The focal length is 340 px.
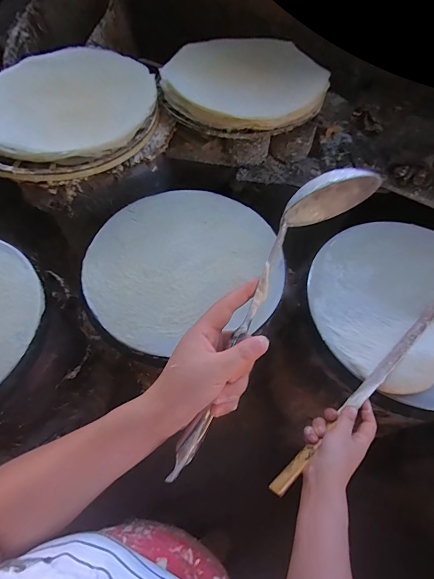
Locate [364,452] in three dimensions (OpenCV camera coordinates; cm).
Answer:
(18.6, 20.6, 42.6)

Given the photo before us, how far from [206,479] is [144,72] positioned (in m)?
1.332

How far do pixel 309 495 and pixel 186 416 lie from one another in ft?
0.701

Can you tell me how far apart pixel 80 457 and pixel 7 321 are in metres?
0.378

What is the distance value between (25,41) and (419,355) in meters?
1.303

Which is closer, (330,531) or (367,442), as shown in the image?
(330,531)

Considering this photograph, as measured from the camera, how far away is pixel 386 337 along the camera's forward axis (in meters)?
0.560

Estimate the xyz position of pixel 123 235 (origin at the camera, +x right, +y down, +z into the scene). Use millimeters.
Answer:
(-185, -108, 679)

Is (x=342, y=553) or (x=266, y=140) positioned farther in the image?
(x=266, y=140)

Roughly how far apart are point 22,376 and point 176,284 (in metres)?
0.292

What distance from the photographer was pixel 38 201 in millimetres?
815

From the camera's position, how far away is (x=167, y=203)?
0.725m

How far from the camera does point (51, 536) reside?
293 millimetres

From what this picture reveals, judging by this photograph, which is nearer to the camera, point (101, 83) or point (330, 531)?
point (330, 531)

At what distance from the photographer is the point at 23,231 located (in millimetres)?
1806

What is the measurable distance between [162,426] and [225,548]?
120.6 cm

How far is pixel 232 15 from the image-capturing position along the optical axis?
1.139 meters

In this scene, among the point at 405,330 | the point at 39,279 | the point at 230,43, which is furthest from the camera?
the point at 230,43

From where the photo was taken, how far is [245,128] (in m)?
0.686

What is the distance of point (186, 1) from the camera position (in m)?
1.148

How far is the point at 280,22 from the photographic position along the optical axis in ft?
3.435

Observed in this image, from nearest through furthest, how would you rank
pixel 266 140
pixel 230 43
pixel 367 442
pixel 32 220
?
pixel 367 442, pixel 266 140, pixel 230 43, pixel 32 220

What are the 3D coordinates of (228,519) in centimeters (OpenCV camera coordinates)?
(4.4, 83.6, 123.2)
